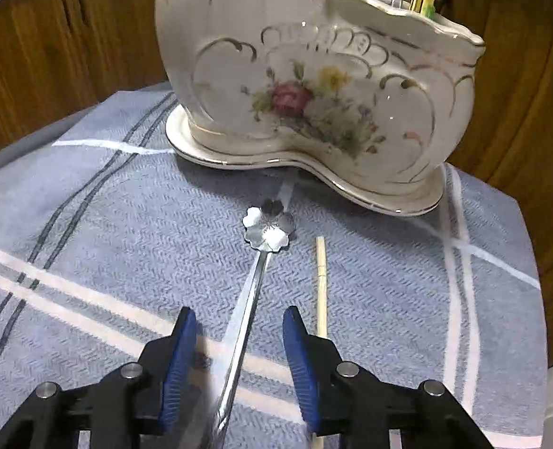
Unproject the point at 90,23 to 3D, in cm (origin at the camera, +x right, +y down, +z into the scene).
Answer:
(-67.5, -81.1, 75.6)

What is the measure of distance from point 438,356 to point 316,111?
135 mm

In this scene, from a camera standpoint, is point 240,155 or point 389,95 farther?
point 240,155

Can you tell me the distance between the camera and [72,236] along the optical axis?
142mm

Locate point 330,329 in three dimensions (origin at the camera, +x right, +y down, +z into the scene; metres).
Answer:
(0.026, 0.048, 0.128)

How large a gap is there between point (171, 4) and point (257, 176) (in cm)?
11.7

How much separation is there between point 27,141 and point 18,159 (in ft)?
0.347

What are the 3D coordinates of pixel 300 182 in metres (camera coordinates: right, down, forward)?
(0.016, -0.027, 0.186)

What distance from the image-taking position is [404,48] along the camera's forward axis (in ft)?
0.304

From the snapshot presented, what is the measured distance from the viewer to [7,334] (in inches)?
3.83

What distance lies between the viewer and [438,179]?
166 mm

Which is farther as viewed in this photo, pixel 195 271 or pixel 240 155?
pixel 240 155

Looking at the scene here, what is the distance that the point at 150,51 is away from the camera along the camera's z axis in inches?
39.59

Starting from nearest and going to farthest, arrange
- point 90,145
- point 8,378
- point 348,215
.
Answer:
point 8,378 < point 348,215 < point 90,145

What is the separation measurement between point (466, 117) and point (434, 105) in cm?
3.0

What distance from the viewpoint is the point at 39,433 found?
0.037 m

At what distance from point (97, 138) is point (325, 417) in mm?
244

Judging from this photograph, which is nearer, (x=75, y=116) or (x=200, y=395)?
(x=200, y=395)

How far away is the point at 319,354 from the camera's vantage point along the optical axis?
87 mm

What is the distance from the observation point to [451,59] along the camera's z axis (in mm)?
90

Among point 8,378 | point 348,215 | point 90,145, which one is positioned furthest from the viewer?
point 90,145

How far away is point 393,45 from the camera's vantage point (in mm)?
94

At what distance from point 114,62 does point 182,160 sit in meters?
1.157
